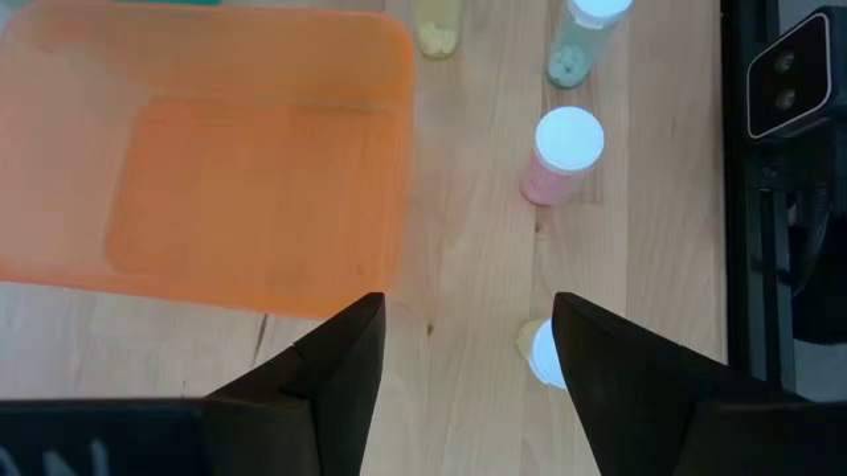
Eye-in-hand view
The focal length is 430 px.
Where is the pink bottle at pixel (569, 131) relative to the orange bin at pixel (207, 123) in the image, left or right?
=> Right.
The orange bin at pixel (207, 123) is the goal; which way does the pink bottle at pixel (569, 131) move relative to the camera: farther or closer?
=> Farther.
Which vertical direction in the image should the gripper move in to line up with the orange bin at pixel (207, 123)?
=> Up.
